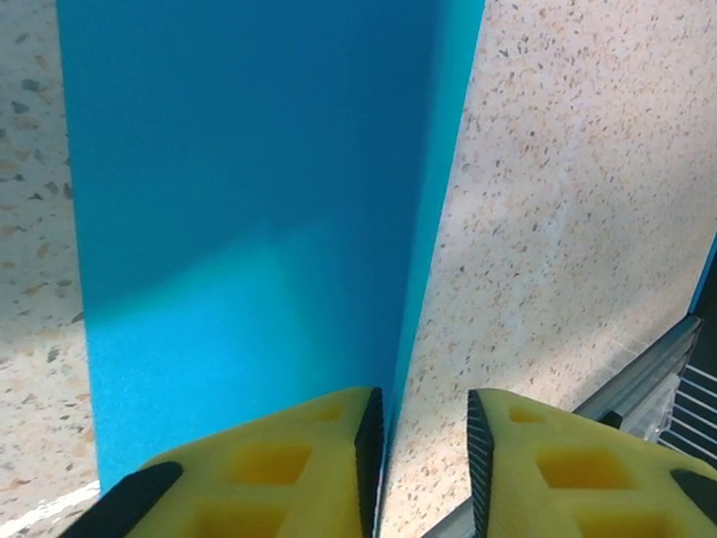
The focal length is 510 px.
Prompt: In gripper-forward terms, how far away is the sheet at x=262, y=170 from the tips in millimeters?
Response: 39

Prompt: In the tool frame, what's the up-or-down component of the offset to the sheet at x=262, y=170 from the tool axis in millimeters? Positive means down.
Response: -31

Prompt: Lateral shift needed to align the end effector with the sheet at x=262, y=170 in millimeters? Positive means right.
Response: -37

